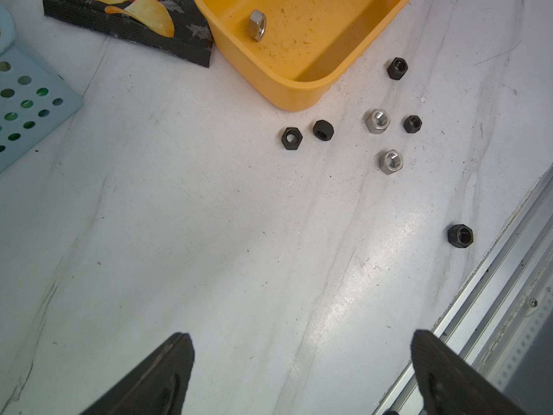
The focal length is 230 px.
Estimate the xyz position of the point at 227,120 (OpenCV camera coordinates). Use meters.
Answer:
(-0.053, -0.090, 0.260)

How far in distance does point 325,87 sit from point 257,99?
8.1cm

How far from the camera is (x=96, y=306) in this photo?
231 mm

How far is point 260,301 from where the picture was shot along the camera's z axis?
0.801ft

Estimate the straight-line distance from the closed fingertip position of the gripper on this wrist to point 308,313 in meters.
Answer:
0.164

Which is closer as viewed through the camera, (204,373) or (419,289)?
(204,373)

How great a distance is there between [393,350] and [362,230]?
12.9 centimetres

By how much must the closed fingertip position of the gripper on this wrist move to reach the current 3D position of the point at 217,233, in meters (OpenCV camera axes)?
(-0.067, -0.025, 0.152)

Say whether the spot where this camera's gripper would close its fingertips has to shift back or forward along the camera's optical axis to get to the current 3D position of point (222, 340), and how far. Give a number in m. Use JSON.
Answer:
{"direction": "forward", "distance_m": 0.142}

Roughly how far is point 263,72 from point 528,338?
42.5cm

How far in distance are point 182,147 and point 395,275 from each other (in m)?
0.271

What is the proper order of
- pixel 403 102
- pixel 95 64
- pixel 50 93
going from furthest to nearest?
pixel 403 102, pixel 95 64, pixel 50 93

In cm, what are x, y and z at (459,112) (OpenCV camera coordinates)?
(24.1, -11.8, 29.1)

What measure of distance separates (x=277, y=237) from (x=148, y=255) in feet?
0.423

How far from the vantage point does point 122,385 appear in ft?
0.220

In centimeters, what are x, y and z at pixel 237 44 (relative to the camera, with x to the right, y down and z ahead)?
(-3.3, -13.2, 20.4)

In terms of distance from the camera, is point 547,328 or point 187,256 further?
point 547,328

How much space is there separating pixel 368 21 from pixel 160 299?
38.4 cm

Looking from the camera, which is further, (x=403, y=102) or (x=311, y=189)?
(x=403, y=102)

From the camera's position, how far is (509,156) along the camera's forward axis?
0.958 feet

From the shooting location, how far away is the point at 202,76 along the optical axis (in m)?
0.262

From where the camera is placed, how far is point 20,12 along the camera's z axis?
252 millimetres

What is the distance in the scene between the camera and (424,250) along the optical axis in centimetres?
26.7

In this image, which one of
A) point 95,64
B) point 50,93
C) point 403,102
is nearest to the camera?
point 50,93

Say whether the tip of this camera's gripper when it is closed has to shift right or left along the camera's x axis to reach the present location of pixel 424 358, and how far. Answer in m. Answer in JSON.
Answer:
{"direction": "right", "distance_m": 0.047}

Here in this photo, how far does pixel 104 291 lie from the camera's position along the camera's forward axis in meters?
0.233

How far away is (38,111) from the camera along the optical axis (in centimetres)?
21.8
